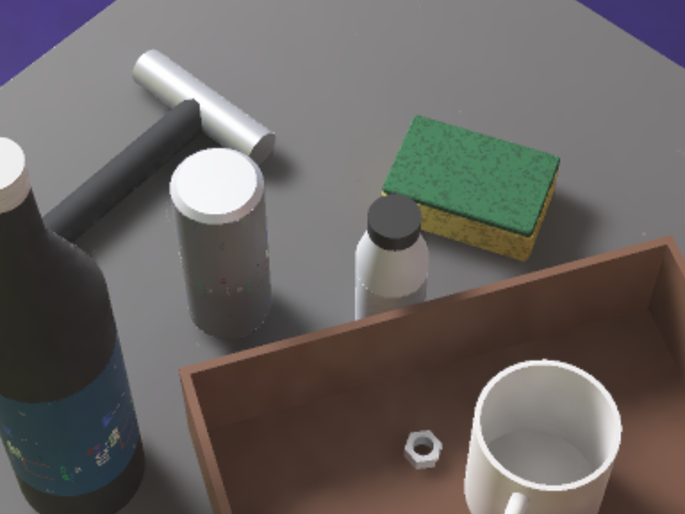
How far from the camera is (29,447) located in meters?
0.845

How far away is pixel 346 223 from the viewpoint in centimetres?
104.2

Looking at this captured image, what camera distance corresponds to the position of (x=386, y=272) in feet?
2.969

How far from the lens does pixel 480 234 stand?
101.7cm

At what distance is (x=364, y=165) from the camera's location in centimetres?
106.8
